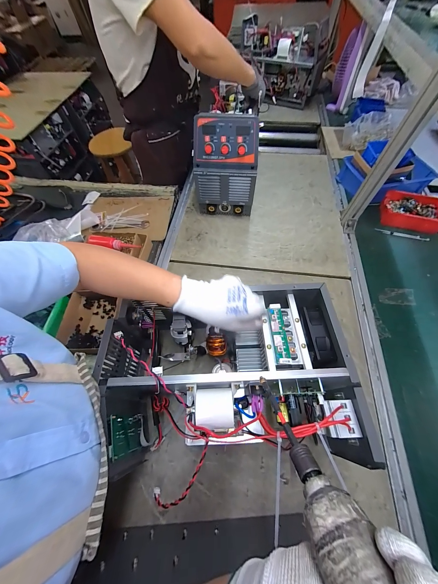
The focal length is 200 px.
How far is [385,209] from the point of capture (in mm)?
760

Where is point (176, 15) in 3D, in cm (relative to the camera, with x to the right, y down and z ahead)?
(-9.7, -63.2, 46.6)

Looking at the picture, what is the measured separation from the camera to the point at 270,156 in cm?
101.3

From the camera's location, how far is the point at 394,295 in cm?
62.1

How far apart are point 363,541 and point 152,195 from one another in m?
0.991

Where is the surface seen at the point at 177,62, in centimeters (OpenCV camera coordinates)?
(-12.8, -70.9, 62.9)

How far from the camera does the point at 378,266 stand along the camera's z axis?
68.0 centimetres

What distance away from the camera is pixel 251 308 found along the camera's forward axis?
0.331m

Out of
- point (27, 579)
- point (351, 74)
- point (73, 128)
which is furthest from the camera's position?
point (73, 128)

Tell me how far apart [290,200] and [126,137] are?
2.422 feet

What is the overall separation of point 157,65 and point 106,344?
819mm

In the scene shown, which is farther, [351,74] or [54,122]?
[54,122]

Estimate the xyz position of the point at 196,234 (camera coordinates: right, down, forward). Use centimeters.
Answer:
(-8.3, -21.5, 76.3)

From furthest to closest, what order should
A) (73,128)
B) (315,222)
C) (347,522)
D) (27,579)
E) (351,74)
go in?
(73,128) > (351,74) > (315,222) > (27,579) > (347,522)

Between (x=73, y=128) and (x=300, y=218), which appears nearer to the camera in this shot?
(x=300, y=218)

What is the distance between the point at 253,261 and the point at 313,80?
4.391 ft

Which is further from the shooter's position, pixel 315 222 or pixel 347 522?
pixel 315 222

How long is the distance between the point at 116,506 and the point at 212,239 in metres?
0.733

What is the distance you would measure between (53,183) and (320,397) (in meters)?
1.301

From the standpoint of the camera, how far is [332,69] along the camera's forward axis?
141.7 centimetres

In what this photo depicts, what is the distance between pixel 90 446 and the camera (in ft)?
0.779

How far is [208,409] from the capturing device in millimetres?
340

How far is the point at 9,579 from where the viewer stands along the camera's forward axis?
5.72 inches
